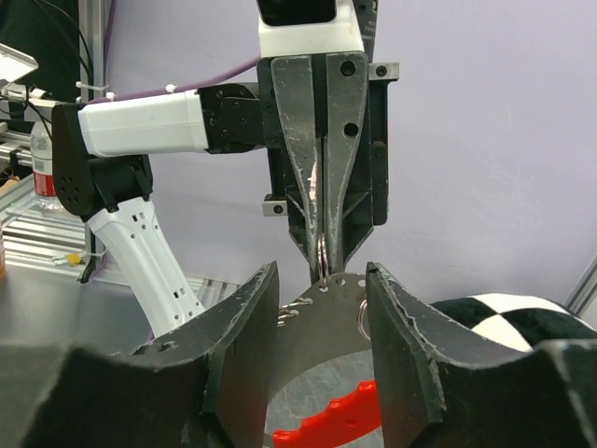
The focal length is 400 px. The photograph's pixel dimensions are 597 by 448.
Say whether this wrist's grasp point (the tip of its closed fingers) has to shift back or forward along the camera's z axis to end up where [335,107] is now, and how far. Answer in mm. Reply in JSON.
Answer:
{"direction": "forward", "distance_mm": 54}

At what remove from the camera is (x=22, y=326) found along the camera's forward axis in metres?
0.653

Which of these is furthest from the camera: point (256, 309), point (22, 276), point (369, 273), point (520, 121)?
point (22, 276)

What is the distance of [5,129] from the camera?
118.0 cm

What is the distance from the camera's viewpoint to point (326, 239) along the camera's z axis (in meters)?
0.181

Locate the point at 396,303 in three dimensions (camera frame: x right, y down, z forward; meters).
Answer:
(0.025, 0.020, 0.101)

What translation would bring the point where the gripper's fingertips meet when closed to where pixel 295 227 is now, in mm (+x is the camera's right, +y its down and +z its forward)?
(-10, -15, 93)

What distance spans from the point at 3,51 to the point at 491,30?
0.683 metres

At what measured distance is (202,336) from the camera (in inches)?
3.29

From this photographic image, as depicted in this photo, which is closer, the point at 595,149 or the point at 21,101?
the point at 21,101

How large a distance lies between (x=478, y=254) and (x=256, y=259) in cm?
45.7

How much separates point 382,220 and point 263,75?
0.108 m

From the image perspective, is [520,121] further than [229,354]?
Yes

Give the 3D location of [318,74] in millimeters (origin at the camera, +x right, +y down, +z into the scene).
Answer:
(11, -77, 208)

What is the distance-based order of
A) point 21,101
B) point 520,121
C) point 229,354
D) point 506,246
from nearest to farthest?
1. point 229,354
2. point 21,101
3. point 520,121
4. point 506,246

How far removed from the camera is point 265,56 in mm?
216

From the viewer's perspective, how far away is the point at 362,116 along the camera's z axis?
203 mm

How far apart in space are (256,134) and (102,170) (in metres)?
0.223

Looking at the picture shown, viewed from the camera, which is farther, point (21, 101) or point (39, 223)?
point (39, 223)

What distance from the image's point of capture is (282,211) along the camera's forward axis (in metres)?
0.256

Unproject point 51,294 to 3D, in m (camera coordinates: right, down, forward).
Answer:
(-0.426, 0.122, 0.725)

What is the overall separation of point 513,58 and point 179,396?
75.2 centimetres

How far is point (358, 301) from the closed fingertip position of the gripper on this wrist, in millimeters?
32

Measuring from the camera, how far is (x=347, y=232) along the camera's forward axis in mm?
225

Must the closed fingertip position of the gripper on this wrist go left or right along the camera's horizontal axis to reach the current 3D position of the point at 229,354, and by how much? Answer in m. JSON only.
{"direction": "left", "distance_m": 0.021}

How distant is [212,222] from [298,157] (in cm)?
61.3

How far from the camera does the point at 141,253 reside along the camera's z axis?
48.7cm
